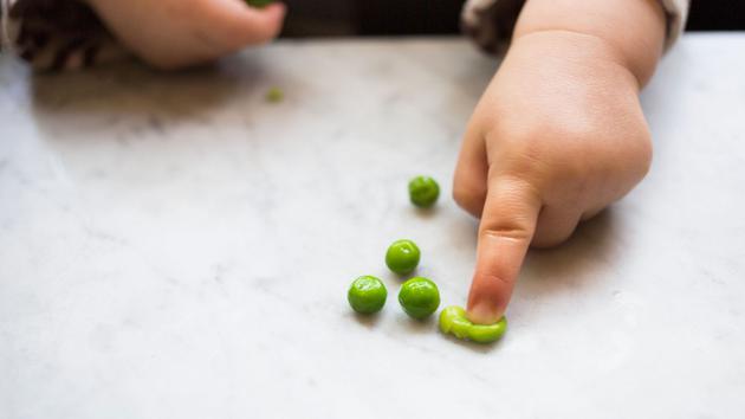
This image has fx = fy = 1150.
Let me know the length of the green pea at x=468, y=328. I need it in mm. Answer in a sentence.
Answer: Taking its longest dimension, the green pea at x=468, y=328 measures about 15 mm.
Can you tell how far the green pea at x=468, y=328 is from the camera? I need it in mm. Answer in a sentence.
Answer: The distance between the lens and the green pea at x=468, y=328 is 267 mm.
